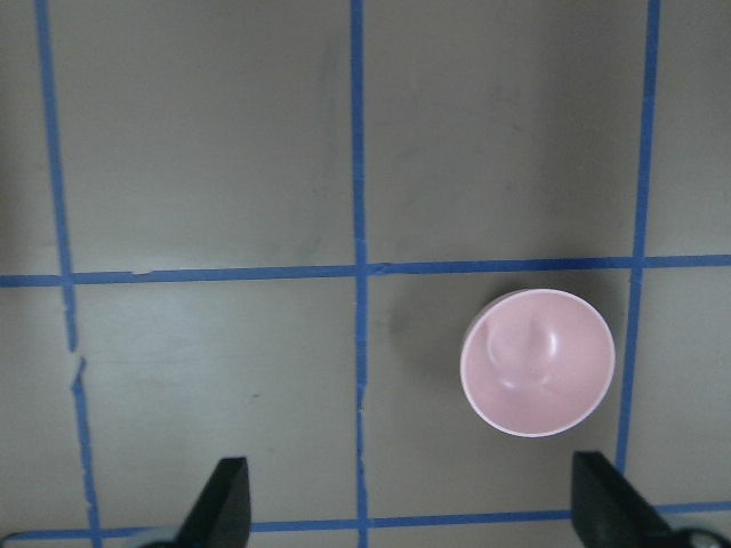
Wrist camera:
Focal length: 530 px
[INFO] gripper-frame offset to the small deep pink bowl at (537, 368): right by 5.2 inches, down by 2.1 inches, forward by 11.7 inches
